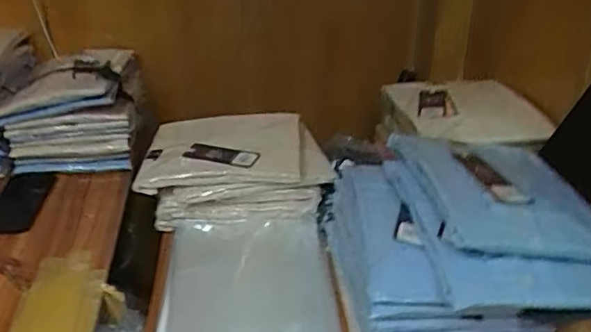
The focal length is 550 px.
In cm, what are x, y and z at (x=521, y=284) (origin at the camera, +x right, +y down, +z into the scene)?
(23.6, 12.3, 57.7)

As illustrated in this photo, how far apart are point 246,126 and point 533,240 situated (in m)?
0.484

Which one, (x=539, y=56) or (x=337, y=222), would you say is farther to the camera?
(x=539, y=56)

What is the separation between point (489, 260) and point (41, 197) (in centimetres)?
82.3

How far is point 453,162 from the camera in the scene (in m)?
0.696

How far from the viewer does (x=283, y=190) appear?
0.876m

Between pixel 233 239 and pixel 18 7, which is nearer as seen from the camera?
pixel 233 239

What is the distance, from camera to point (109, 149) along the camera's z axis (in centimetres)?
102.9

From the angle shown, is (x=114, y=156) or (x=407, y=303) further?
(x=114, y=156)

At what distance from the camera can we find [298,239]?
0.824 meters

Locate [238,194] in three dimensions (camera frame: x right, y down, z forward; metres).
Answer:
(-0.090, 0.044, 0.870)

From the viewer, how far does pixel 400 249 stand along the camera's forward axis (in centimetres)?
62.8

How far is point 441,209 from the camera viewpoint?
64.4 cm

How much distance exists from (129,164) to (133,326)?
0.372 metres

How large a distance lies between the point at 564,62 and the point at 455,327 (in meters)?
0.872

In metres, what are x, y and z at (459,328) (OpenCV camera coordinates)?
(0.183, 0.182, 0.620)

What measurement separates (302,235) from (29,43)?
0.760 m

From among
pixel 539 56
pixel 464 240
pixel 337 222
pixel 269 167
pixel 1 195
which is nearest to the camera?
pixel 464 240

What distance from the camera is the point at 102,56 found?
1.158 m

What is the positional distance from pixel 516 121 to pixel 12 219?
3.038 feet

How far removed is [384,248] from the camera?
62.9 cm

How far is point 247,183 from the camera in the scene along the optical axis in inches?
33.87

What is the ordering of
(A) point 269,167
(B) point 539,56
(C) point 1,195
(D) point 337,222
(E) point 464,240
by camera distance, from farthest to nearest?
(B) point 539,56, (C) point 1,195, (A) point 269,167, (D) point 337,222, (E) point 464,240
